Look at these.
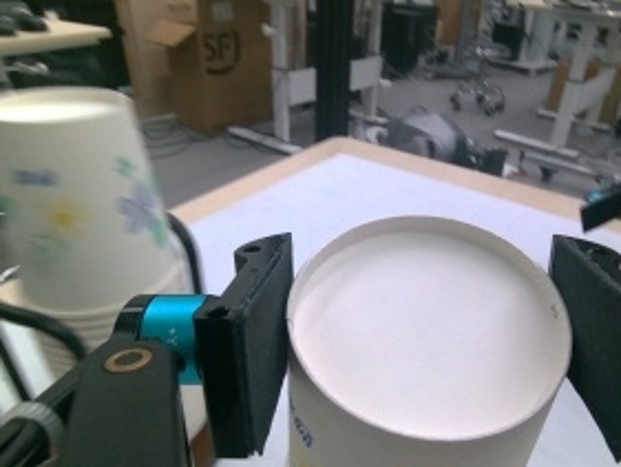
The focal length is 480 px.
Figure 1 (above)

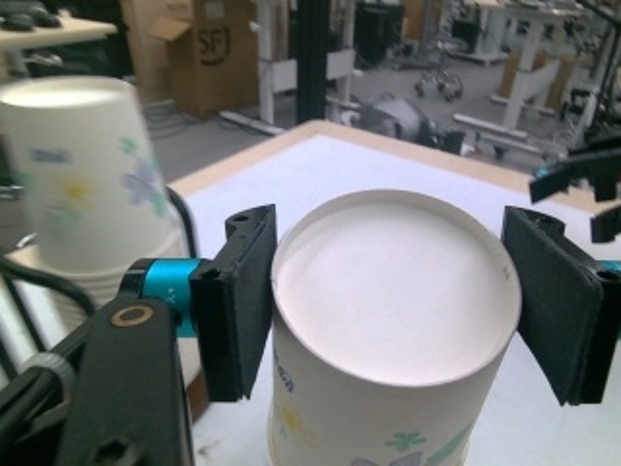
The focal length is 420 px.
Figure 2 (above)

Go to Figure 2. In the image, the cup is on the left.
